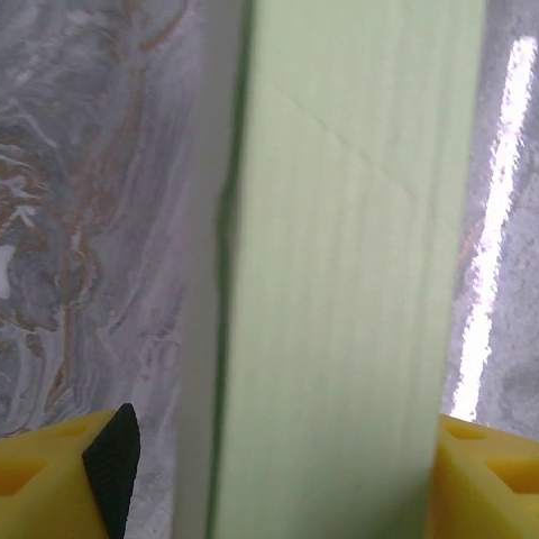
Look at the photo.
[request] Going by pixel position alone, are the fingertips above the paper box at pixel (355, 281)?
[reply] no
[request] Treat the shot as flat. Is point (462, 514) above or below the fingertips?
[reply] below
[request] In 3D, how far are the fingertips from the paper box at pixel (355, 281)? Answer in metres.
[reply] approx 0.046 m
